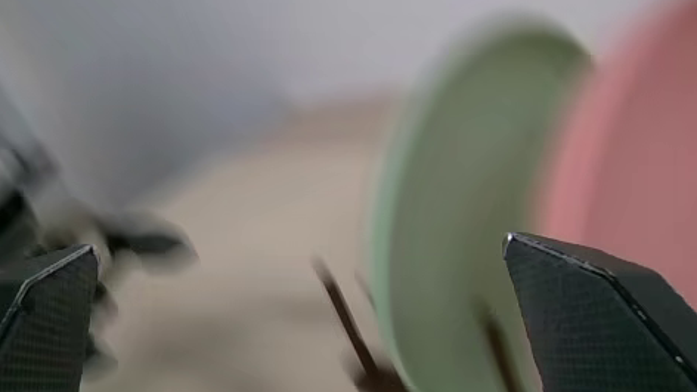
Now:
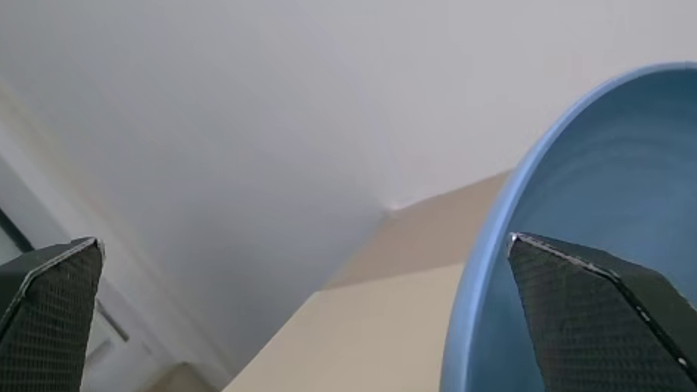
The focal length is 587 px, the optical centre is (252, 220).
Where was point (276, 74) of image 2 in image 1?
out of view
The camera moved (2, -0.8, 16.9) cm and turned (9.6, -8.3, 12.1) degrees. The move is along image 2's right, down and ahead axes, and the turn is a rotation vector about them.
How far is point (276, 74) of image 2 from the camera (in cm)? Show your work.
Same point in image 1: out of view, so can't triangulate
Estimated depth ≈ 87.1 cm
